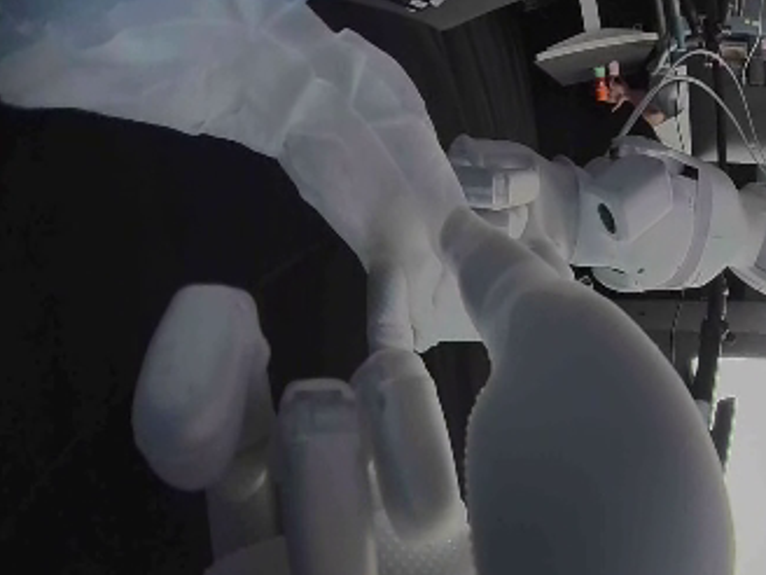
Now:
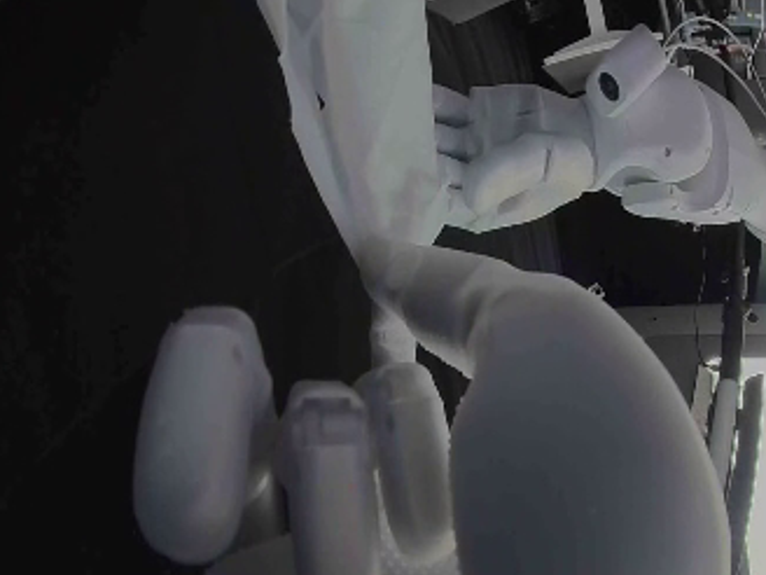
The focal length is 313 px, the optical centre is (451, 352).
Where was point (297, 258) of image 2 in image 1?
[283, 270]
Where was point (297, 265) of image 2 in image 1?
[283, 277]
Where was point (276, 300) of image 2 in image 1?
[263, 313]
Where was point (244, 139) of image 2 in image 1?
[228, 154]
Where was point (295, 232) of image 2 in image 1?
[281, 245]
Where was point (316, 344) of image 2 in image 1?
[303, 353]
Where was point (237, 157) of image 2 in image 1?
[221, 174]
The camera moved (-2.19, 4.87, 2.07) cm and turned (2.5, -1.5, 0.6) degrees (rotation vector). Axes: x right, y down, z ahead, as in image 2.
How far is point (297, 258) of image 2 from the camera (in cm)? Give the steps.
Match in image 1: (283, 270)
Lens distortion: too large to triangulate
Estimated depth ≈ 60.4 cm
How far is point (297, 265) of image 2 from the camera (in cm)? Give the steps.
Match in image 1: (283, 277)
Lens distortion: too large to triangulate
Estimated depth ≈ 60.7 cm
